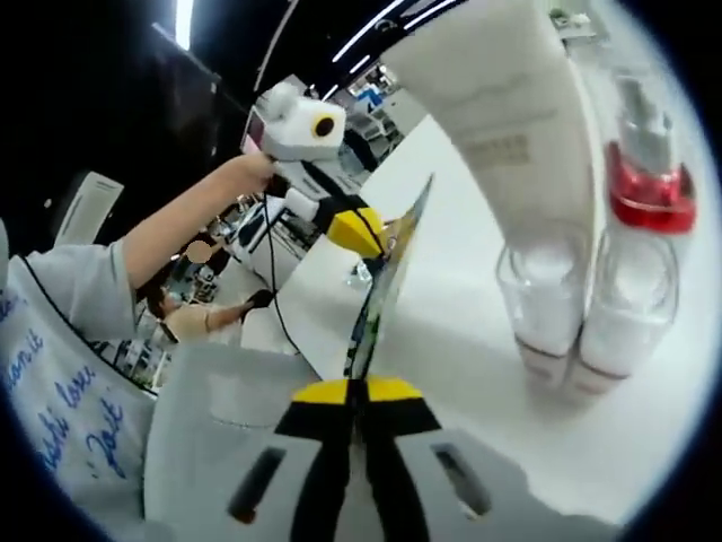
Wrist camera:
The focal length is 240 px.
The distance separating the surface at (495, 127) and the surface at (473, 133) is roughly 0.009m.
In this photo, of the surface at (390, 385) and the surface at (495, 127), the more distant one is the surface at (390, 385).
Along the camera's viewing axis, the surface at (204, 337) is 1.112m out.
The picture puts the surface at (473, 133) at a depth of 0.062m.
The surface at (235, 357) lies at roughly 0.256m from the camera.
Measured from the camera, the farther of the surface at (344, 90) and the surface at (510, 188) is the surface at (344, 90).
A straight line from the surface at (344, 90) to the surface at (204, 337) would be 5.261m long.
